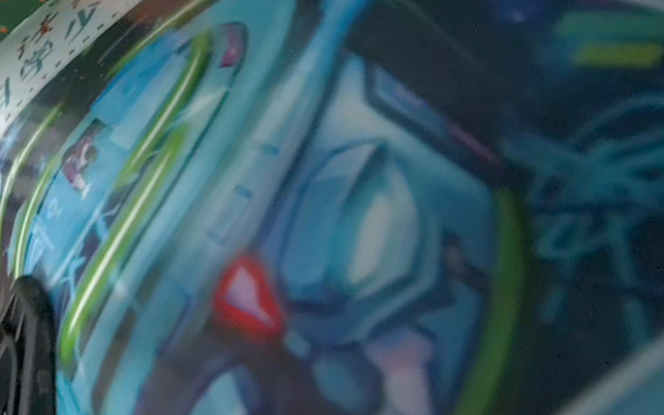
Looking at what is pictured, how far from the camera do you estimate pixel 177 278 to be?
94 millimetres

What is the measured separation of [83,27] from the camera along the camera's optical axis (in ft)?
0.55

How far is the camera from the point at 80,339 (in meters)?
0.10

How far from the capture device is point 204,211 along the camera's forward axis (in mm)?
98

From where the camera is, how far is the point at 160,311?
9.3 centimetres

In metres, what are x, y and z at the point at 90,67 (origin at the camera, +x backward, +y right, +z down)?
(-0.155, -0.072, -0.039)

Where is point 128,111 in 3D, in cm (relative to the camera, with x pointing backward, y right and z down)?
(-13.0, -5.0, -2.2)

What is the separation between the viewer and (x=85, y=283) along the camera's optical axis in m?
0.11

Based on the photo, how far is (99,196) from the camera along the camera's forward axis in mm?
117

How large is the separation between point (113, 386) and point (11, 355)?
0.124 ft

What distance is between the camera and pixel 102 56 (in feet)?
0.50

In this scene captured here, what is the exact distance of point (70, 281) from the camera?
0.11 meters

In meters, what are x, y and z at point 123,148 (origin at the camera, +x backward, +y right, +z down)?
(-0.121, -0.048, -0.012)
